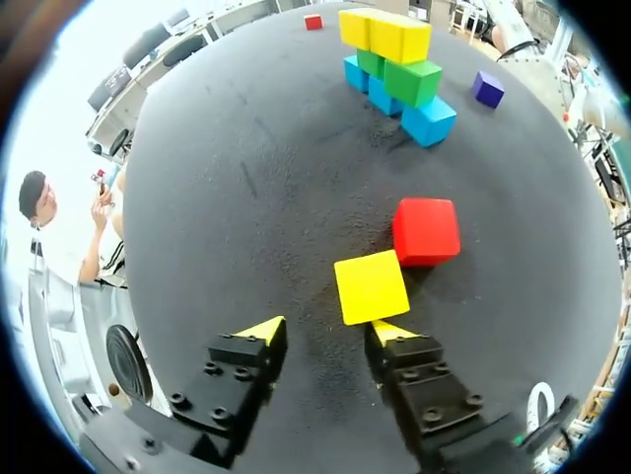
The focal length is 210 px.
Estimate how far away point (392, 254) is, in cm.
9.7
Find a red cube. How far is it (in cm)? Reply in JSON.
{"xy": [426, 232], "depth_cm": 9.7}
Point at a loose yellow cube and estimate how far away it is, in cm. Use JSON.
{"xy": [372, 286], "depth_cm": 9.5}
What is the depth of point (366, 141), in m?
0.15
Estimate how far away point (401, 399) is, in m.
0.05
